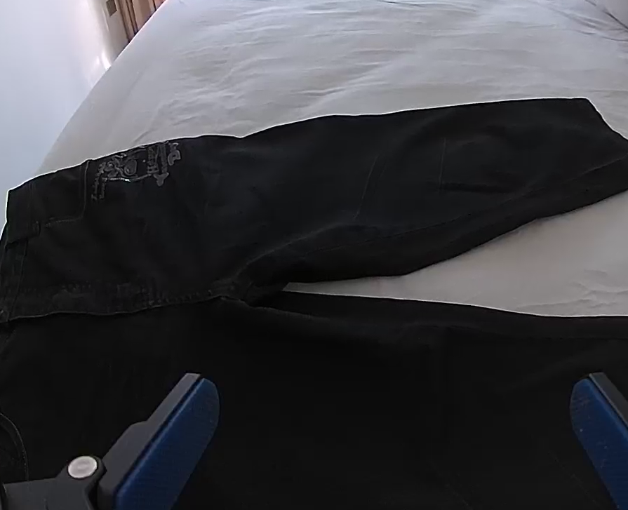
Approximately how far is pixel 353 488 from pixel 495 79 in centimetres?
55.2

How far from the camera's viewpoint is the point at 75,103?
172.1cm

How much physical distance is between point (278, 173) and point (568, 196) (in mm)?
292

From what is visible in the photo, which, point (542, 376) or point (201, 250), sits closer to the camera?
point (542, 376)

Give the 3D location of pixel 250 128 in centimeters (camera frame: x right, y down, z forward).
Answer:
(-7.9, -15.1, 49.9)

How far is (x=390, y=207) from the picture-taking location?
0.38 metres

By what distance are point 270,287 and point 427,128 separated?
0.910 feet

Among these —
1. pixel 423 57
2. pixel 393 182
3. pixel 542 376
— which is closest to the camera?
pixel 542 376

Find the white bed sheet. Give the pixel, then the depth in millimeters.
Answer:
(393,45), 622 millimeters

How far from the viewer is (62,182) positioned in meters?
0.40

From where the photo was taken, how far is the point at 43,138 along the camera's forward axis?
4.944ft

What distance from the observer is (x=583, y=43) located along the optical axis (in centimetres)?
63.3

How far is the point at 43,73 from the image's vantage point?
1409mm

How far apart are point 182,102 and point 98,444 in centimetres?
46.1

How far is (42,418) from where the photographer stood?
0.25 m

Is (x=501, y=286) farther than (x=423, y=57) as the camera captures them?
No

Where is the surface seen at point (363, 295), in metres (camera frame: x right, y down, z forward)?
(0.037, 0.031, 0.326)

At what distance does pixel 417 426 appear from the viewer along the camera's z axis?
0.836 ft
